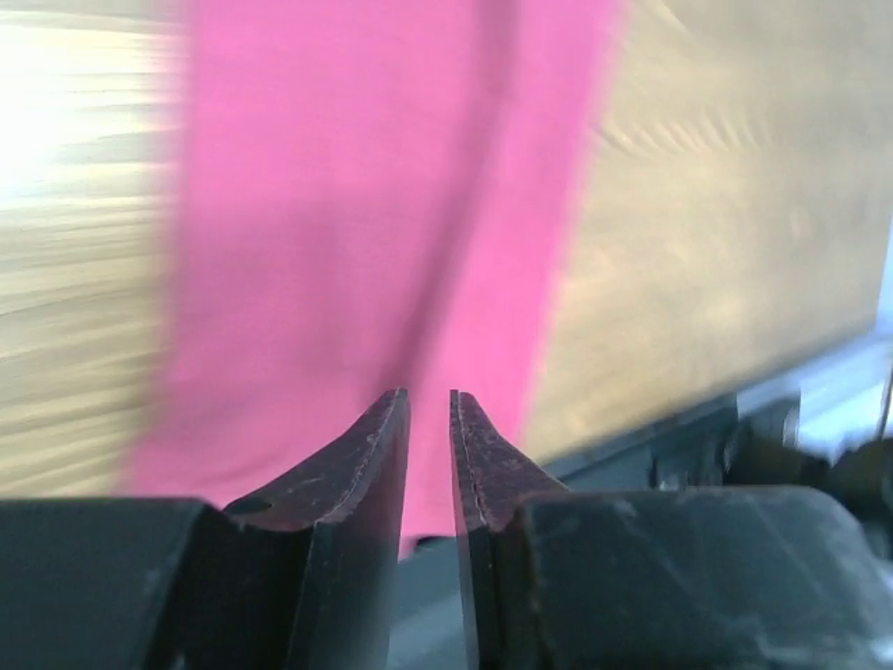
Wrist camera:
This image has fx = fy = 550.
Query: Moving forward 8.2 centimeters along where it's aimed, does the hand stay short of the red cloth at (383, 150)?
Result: Yes
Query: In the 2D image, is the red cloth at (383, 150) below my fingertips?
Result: No
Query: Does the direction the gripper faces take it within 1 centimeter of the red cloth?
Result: No
